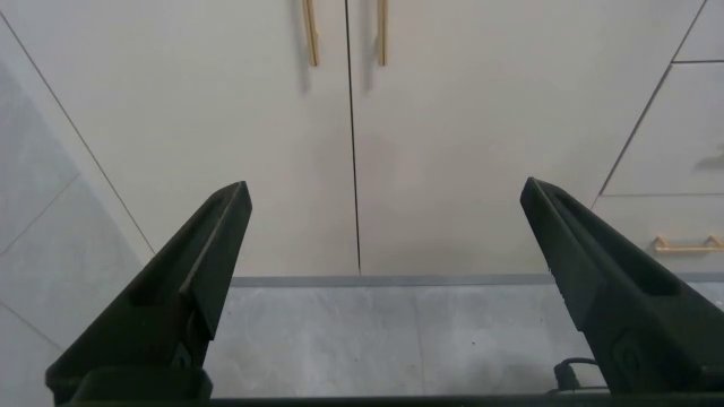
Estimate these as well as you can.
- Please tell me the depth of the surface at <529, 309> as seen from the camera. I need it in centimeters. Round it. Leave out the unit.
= 79
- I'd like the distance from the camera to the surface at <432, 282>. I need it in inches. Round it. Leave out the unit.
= 33
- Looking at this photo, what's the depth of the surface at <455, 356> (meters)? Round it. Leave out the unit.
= 0.71
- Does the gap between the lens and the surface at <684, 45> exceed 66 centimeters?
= no
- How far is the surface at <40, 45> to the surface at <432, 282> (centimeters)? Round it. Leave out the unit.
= 76
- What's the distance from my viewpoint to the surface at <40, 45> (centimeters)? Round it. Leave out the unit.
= 43
